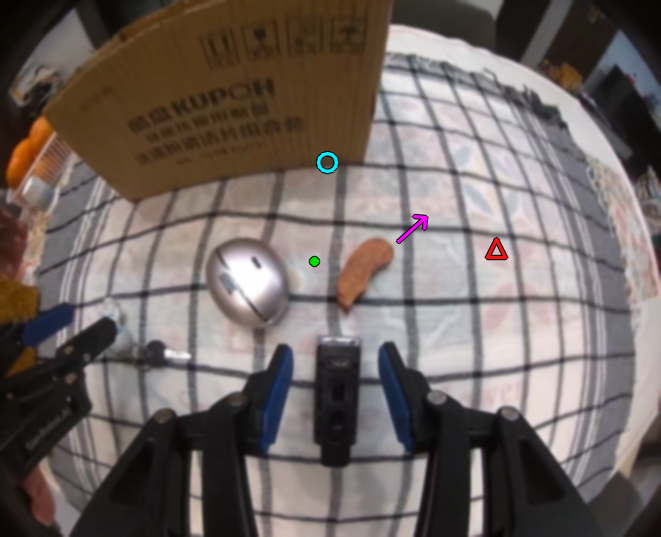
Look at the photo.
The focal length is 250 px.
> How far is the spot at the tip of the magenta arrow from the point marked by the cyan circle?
about 0.090 m
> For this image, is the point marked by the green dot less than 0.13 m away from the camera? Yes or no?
no
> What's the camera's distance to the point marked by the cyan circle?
about 0.190 m
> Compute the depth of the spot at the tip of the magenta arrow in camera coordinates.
about 0.188 m
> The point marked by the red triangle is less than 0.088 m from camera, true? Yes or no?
no
